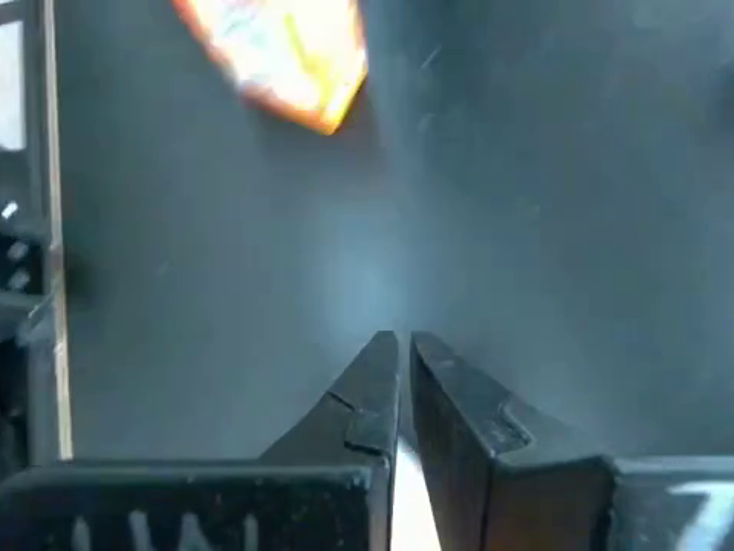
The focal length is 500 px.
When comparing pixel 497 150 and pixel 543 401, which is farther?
pixel 497 150

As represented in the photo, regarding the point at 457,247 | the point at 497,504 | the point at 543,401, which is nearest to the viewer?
the point at 497,504

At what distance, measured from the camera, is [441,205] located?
0.296 m

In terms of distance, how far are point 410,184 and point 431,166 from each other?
17 mm

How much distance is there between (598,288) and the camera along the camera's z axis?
27.8cm

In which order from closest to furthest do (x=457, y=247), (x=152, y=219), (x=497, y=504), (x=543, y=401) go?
(x=497, y=504)
(x=543, y=401)
(x=457, y=247)
(x=152, y=219)

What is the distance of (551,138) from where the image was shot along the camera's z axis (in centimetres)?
29.6

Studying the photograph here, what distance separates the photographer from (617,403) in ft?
0.873

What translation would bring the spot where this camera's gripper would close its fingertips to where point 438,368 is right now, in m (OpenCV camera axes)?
(0.002, -0.002, -0.024)

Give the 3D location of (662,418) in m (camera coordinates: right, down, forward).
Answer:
(0.156, 0.076, 0.262)

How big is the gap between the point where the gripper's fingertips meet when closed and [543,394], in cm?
18.9

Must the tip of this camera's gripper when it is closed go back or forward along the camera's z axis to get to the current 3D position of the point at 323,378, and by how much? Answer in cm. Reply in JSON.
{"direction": "forward", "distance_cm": 17.6}

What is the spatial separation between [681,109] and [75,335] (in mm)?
390

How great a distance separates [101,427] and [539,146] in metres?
0.309

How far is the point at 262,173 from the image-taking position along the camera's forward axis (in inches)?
12.28

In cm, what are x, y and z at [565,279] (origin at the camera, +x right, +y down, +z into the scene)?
(11.2, 0.2, 28.1)

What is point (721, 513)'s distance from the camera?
0.036 meters

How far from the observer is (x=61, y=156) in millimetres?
331

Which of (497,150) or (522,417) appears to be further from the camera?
(497,150)

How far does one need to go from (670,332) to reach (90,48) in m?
0.412

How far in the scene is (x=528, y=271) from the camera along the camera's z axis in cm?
28.4

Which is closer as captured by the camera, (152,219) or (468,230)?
(468,230)

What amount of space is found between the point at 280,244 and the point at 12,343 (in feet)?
0.588

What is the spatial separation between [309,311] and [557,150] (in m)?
0.174

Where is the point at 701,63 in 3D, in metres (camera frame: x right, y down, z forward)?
(0.200, -0.127, 0.295)

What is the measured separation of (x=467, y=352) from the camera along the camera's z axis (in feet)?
0.916

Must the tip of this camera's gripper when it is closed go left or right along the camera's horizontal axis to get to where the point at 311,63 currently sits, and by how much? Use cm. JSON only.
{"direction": "left", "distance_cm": 3.8}
